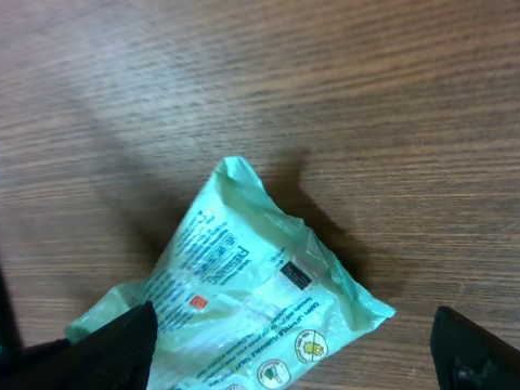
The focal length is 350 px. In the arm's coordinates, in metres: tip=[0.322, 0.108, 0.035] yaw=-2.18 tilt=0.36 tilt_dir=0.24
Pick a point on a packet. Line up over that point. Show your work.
Packet: at (264, 307)
Spot straight below the gripper: (313, 283)
Error right in the image ≈ -0.017 m
Error up in the image ≈ -0.009 m
Image right, in the arm's axes = (cos(yaw), sin(yaw)) = (cos(-2.18), sin(-2.18)) = (-0.572, -0.820)
Image up, in the arm's axes = (-sin(yaw), cos(yaw)) = (0.820, -0.572)
Move = error right × image right + error up × image up = -0.017 × (-0.572, -0.820) + (-0.009) × (0.820, -0.572) = (0.002, 0.019) m
Target = tip + move = (0.322, 0.108) + (0.002, 0.019) = (0.324, 0.127) m
Length of the move = √(0.002² + 0.019²) = 0.019 m
Lined up to begin with (within 0.02 m)? 0.019 < 0.02, so yes
